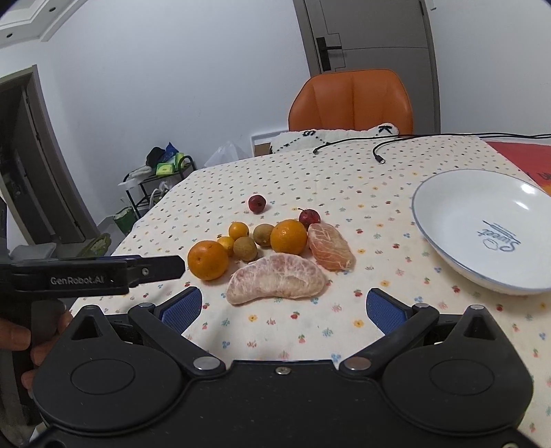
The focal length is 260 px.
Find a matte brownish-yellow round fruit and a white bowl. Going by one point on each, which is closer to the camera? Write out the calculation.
Matte brownish-yellow round fruit: at (245, 251), depth ≈ 27.0 cm
White bowl: at (486, 221), depth ≈ 22.8 cm
Compare the depths: 22.8 < 27.0
Answer: white bowl
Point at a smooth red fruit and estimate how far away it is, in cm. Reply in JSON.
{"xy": [257, 203], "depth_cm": 35.5}
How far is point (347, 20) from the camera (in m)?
1.208
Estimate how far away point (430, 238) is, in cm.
18.6
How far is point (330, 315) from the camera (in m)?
0.198
